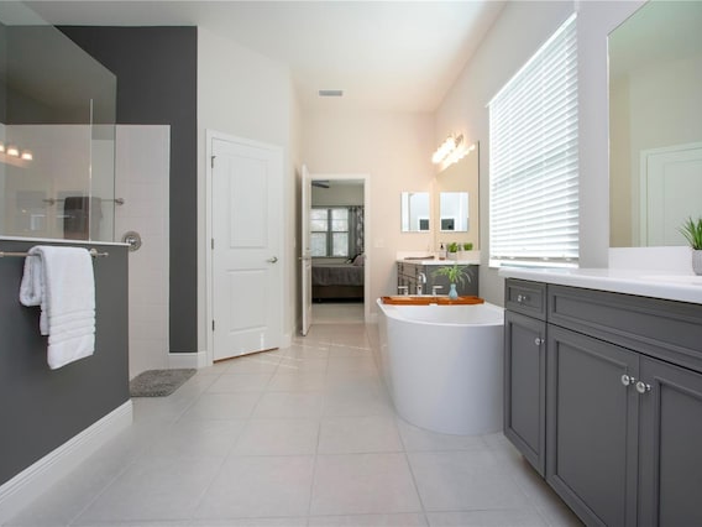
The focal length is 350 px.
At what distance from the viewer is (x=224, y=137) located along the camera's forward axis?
124 inches

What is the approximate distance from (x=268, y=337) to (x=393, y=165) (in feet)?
9.67

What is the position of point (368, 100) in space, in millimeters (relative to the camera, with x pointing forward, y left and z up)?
(4539, -225, 2124)

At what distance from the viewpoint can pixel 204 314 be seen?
3054 millimetres

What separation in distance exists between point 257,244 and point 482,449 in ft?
8.38

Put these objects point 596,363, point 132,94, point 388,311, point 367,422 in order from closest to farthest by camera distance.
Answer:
1. point 596,363
2. point 367,422
3. point 388,311
4. point 132,94

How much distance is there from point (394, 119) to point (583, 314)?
4.38 metres

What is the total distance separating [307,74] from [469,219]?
2387 millimetres

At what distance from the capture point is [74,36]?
9.80 ft

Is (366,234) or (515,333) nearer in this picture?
(515,333)

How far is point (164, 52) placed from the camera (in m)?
3.01

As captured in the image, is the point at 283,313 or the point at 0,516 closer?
the point at 0,516

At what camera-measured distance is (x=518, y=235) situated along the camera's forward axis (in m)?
2.67

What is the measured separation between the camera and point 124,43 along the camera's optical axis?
2989 millimetres

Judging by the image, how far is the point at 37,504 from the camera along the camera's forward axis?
4.22 feet

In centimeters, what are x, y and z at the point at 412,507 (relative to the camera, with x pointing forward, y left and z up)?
(132, -23, -92)

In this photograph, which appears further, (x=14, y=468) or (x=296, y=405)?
(x=296, y=405)

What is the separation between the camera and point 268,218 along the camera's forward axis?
347 centimetres

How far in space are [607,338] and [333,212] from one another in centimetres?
787

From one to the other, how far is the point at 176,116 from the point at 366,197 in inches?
102

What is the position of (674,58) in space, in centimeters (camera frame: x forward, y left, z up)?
(135, -121, 77)

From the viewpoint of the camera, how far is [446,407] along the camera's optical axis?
1.89 metres

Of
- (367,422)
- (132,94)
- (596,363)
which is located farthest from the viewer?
(132,94)
